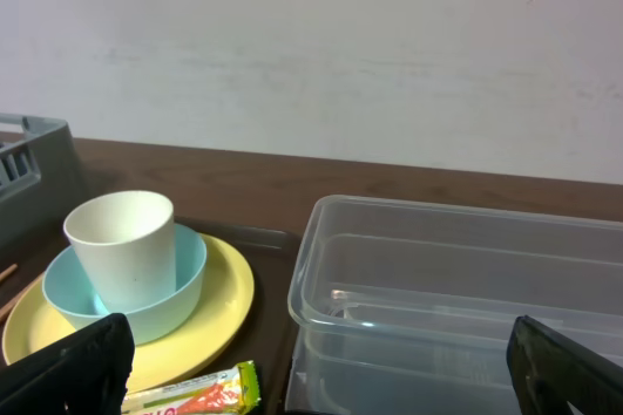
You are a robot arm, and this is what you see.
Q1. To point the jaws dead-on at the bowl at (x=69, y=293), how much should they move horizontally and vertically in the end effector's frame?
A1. Left: 18.8 centimeters, down: 10.6 centimeters.

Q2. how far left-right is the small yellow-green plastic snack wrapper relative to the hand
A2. Left: 6.3 centimeters.

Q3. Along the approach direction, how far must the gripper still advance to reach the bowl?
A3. 16.1 centimeters.

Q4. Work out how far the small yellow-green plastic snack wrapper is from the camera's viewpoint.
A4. 24.0 centimeters.

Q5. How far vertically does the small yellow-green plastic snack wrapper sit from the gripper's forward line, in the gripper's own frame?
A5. Down: 13.7 centimeters.

